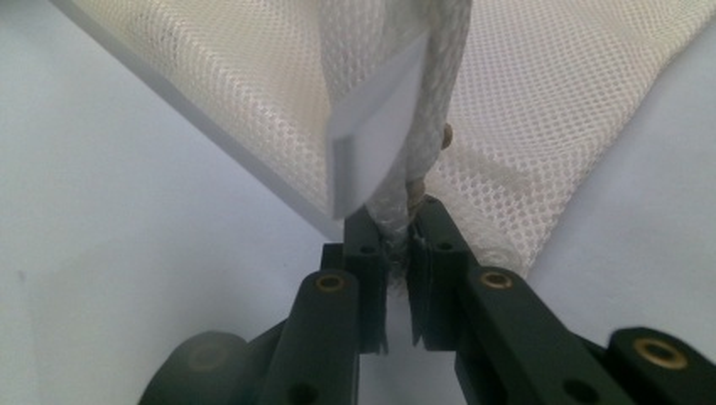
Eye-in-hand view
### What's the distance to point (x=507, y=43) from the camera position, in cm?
19.5 cm

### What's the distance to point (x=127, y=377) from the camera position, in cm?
11.3 cm

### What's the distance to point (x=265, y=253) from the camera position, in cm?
13.6 cm

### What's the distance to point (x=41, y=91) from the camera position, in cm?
19.6 cm

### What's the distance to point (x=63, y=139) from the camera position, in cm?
17.5 cm

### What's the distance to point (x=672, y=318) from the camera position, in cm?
11.8 cm

